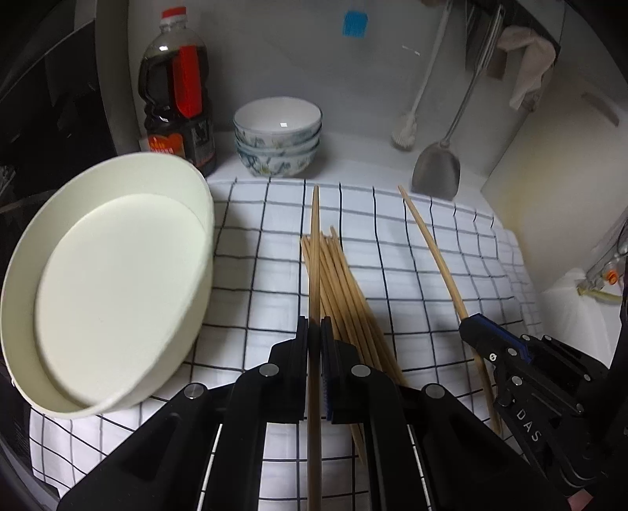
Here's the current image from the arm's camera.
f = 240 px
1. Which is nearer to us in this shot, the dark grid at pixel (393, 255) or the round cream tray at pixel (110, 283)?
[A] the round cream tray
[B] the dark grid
[A] the round cream tray
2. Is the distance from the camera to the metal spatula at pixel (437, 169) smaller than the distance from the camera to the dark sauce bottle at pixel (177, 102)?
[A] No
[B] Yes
[A] No
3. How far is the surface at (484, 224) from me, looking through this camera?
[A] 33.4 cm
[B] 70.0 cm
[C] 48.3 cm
[A] 33.4 cm
